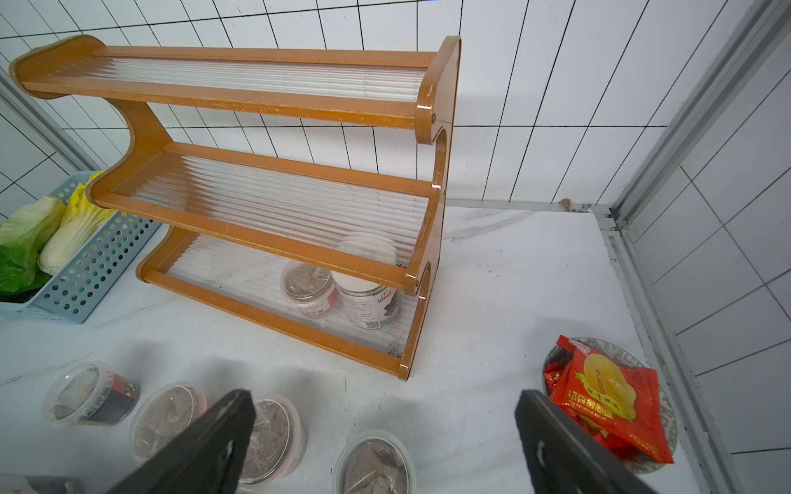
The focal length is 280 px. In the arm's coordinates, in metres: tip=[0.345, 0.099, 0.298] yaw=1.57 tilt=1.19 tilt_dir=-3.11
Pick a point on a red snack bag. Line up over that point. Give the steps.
Red snack bag: at (608, 395)
Spot straight below the gripper: (404, 470)
Offset right in the image ~ 0.204 m
Offset up in the image ~ 0.056 m
Image right, in the arm's axes = (cos(yaw), sin(yaw)) = (cos(1.57), sin(1.57)) = (0.001, 1.000)
Image up, in the arm's axes = (-sin(yaw), cos(yaw)) = (-1.000, 0.001)
Move = offset right * image right + offset up * image up = 0.204 * (0.001, 1.000) + 0.056 * (-1.000, 0.001) = (-0.056, 0.204) m
Target = tip + move = (0.345, 0.099) + (-0.056, 0.204) = (0.289, 0.303) m
Distance to move = sqrt((-0.056)**2 + 0.204**2) = 0.212 m
Lined up before the move (within 0.02 m)? 0.212 >= 0.02, so no
